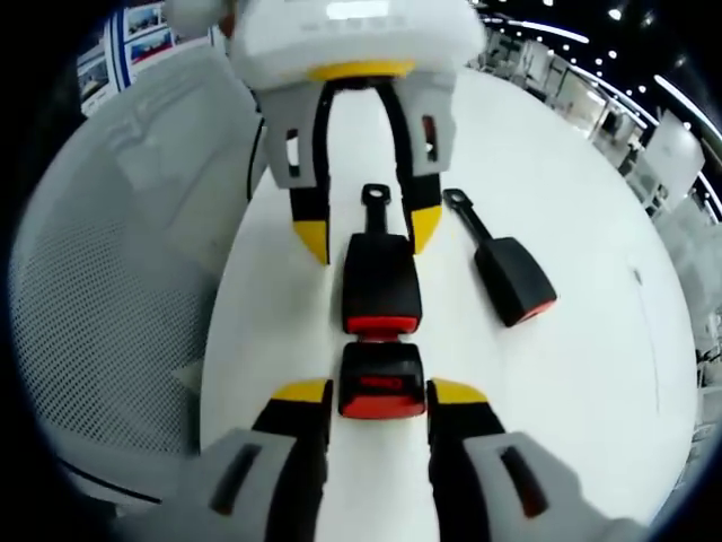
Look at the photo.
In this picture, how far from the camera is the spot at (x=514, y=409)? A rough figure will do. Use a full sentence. The camera sees the spot at (x=514, y=409) at a depth of 0.14 meters.
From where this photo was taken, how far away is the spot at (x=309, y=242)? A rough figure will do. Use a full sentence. Relative to the camera, the spot at (x=309, y=242) sits at a depth of 0.15 meters.
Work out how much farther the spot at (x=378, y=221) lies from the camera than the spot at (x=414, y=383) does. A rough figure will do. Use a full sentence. From the viewpoint, the spot at (x=378, y=221) is farther than the spot at (x=414, y=383) by approximately 0.08 meters.
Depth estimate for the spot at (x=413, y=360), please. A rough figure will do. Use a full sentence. The spot at (x=413, y=360) lies at roughly 0.13 meters from the camera.
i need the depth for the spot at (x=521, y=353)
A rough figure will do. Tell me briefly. The scene depth at the spot at (x=521, y=353) is 0.16 meters.
